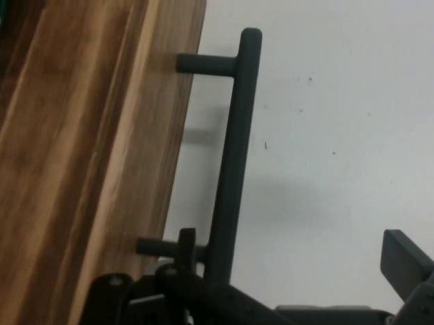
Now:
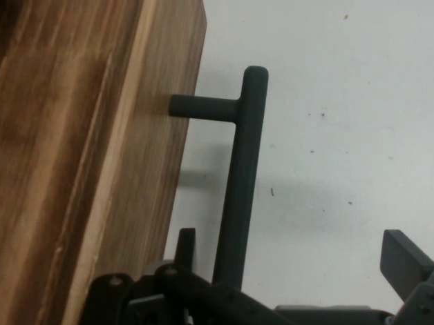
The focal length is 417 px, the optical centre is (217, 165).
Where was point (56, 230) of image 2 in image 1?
[92, 139]
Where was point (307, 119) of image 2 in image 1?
[296, 84]
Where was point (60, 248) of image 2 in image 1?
[96, 152]
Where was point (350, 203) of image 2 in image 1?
[334, 153]
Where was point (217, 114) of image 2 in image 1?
[218, 70]
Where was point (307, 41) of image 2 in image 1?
[295, 17]
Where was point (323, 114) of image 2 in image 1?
[310, 79]
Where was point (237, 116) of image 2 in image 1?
[234, 73]
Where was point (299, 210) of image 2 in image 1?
[289, 161]
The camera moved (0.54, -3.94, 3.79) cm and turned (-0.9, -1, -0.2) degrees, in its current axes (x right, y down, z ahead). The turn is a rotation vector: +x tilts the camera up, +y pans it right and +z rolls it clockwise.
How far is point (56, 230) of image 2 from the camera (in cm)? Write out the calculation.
In image 1: (92, 139)
Lens distortion: small
Without the rotation = (92, 139) rotated by (0.9, 1, 0.2) degrees = (100, 132)
Parallax in y = 132 - 230 = -98 px
Pixels from centre = 132 - 165 = -33 px
Depth = (focal length * move down - pixels from centre * move ahead) / parallax = (417 * (-3.94) - (-33) * 3.79) / (-98) = (-1642.98 - (-125.07)) / (-98) = -1517.91 / (-98) = 15.5 cm
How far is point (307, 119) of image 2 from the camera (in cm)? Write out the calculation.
In image 1: (296, 84)
Lens distortion: small
Without the rotation = (296, 84) rotated by (0.9, 1, 0.2) degrees = (304, 77)
Parallax in y = 77 - 119 = -42 px
Pixels from centre = 77 - 165 = -88 px
Depth = (focal length * move down - pixels from centre * move ahead) / parallax = (417 * (-3.94) - (-88) * 3.79) / (-42) = (-1642.98 - (-333.52)) / (-42) = -1309.46 / (-42) = 31.2 cm
